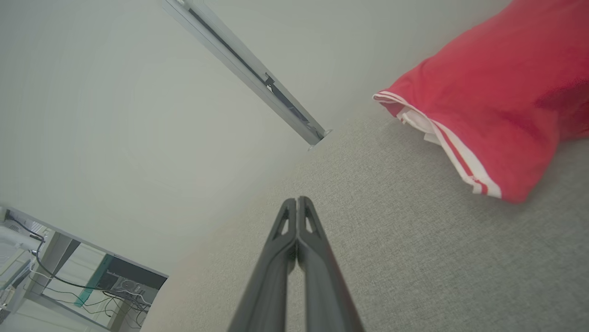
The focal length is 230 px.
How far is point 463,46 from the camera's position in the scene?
21.1 centimetres

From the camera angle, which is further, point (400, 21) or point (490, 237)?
point (400, 21)

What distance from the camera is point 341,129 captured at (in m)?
0.447

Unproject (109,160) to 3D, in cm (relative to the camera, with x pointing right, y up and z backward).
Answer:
(-64.5, 2.0, -77.8)

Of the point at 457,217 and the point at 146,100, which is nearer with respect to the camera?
the point at 457,217

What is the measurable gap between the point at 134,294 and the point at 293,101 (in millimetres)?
1666

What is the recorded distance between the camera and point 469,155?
0.563ft

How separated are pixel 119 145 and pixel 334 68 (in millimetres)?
742

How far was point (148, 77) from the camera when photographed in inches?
26.42

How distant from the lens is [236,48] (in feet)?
2.138

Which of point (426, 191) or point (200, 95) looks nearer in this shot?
point (426, 191)

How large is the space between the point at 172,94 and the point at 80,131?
34.5 centimetres

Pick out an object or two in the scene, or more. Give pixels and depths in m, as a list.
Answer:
- garment [484,106]: 0.173 m

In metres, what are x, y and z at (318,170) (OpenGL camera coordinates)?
(0.041, -0.008, -0.388)

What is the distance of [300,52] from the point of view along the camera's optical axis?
65.7 centimetres

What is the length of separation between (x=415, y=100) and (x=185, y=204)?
0.879m

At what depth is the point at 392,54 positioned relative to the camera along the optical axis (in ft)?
2.171

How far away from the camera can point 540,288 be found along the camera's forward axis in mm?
124
